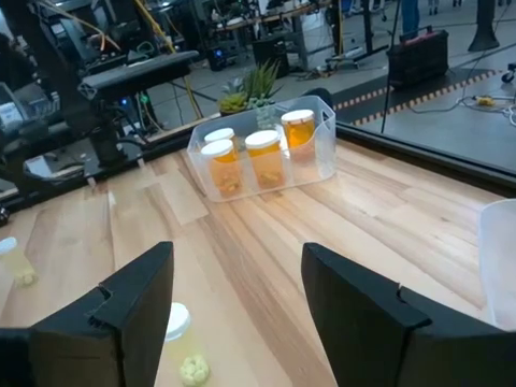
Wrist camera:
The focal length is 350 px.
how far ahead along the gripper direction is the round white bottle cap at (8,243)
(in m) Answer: The round white bottle cap at (8,243): 0.279 metres.
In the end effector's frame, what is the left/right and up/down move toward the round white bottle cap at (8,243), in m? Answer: To line the gripper up with the round white bottle cap at (8,243) in its own frame, it should move 0.258 metres to the left and 0.149 metres down.
